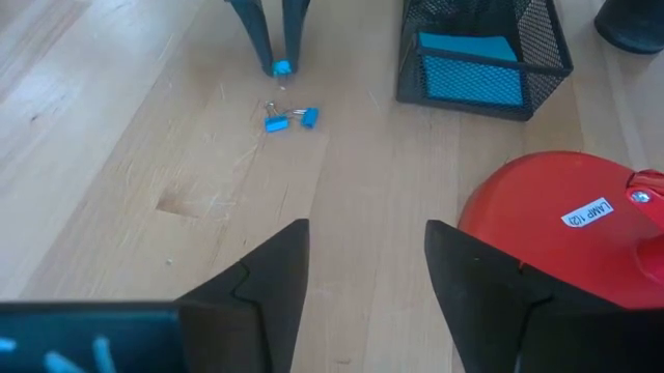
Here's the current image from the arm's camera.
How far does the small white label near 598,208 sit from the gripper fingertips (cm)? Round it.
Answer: 17 cm
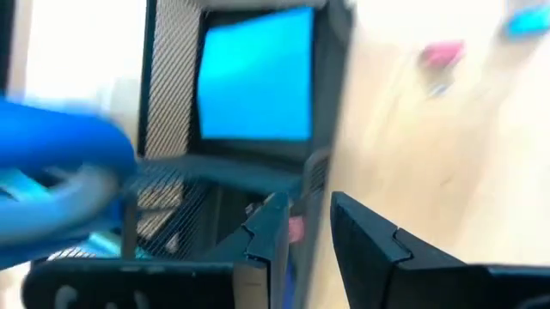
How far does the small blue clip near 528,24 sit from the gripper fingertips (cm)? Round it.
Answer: 13 cm
